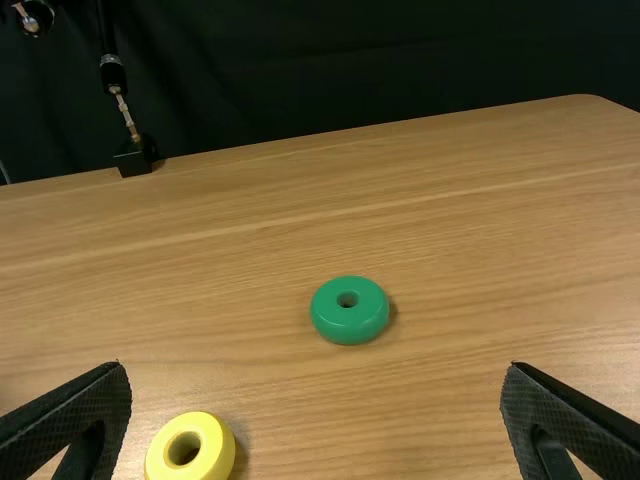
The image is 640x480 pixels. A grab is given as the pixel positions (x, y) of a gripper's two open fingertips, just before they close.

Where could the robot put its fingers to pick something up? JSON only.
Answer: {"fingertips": [[299, 320], [402, 310]]}

